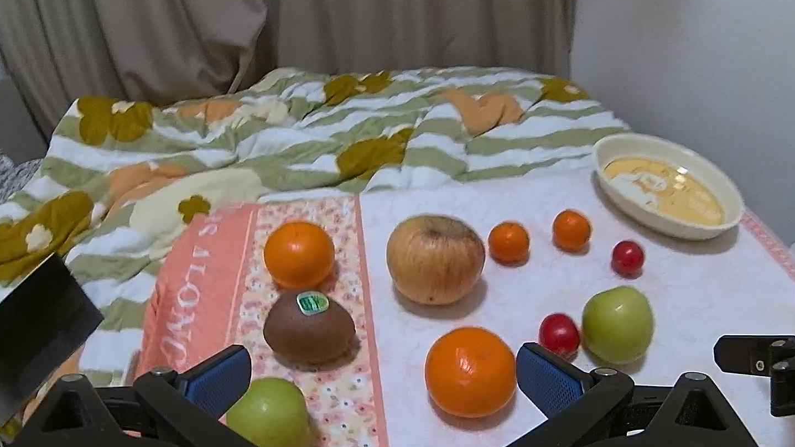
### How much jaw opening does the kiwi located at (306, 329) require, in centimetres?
Around 6.0 centimetres

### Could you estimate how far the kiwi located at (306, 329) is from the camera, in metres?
Around 0.267 metres

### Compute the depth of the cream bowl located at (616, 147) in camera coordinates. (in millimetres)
Around 454 millimetres

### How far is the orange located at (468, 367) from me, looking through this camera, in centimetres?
Around 23.0 centimetres

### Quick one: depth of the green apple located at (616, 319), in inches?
Around 9.4 inches

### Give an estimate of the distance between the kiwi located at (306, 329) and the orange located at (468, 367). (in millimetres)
Around 108 millimetres

